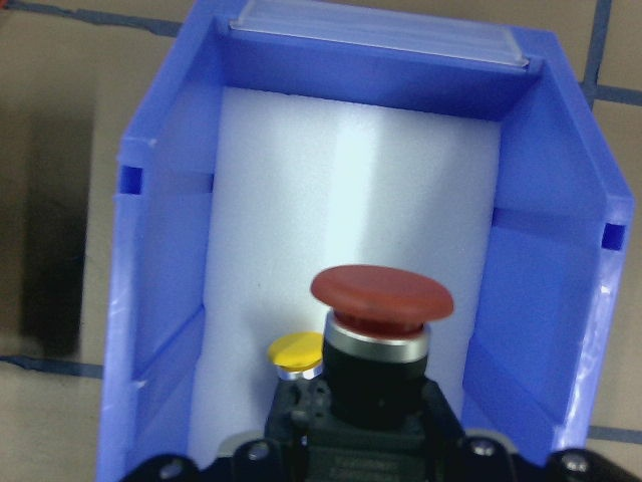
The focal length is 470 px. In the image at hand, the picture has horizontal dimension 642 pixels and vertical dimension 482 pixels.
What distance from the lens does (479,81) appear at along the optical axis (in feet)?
0.835

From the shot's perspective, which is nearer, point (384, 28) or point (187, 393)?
point (384, 28)

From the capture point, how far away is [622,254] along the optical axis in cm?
18.5

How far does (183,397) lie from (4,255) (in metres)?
0.166

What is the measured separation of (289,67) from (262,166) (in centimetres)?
6.0

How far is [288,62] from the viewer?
25.5cm

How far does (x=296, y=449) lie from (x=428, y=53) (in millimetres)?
203

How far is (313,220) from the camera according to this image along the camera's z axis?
0.289 metres

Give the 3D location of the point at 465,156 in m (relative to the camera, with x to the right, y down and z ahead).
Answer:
(0.088, -0.052, 0.286)

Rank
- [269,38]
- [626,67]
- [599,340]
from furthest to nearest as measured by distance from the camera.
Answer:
[626,67] > [269,38] > [599,340]

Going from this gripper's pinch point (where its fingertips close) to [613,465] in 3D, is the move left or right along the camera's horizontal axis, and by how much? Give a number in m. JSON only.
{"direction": "right", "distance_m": 0.053}

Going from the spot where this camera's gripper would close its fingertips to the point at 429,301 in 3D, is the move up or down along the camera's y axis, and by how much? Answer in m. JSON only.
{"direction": "up", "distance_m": 0.040}

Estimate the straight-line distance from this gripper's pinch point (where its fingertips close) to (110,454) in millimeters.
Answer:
106

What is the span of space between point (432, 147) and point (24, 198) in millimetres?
272

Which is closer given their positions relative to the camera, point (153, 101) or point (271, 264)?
point (153, 101)

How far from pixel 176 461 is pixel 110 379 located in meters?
0.092

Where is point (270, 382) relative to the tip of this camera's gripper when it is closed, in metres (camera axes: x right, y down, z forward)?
(-0.046, 0.033, 0.139)

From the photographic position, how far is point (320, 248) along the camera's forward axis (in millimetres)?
291

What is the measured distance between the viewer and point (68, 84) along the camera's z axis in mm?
308

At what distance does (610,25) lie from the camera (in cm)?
30.8

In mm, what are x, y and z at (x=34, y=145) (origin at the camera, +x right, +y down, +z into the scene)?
(-193, -64, 311)

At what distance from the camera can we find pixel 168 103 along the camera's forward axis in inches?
7.58

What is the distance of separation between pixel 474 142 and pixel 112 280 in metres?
0.217

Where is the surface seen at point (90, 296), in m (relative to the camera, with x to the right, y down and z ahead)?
(-0.161, 0.039, 0.323)

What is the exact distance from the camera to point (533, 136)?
9.78 inches

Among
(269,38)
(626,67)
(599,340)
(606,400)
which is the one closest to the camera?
(599,340)

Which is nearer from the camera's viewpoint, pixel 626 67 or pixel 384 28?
pixel 384 28
